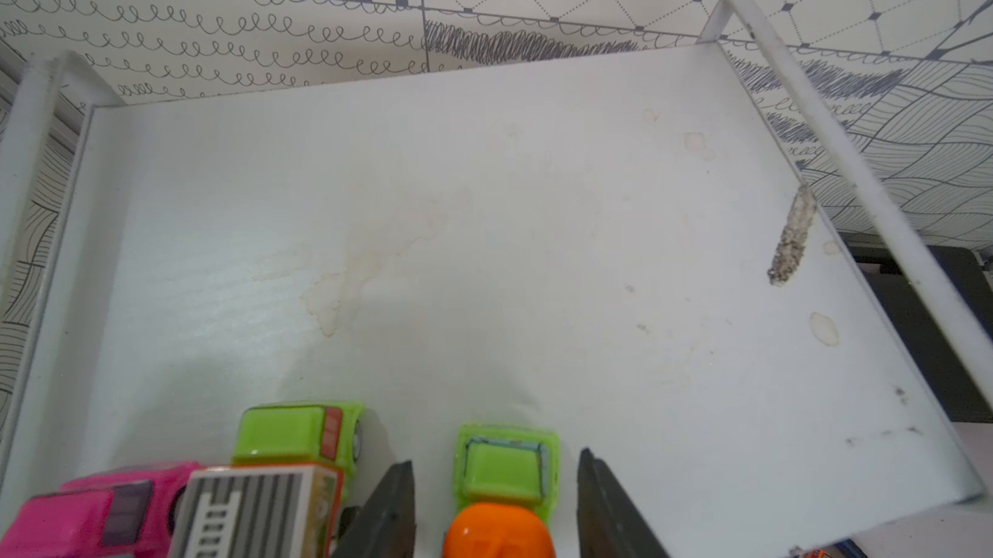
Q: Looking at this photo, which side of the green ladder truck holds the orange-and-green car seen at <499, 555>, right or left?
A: right
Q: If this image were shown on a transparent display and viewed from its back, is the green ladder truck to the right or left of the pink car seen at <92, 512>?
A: left
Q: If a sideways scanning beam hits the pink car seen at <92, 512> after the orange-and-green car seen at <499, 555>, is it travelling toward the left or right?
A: left
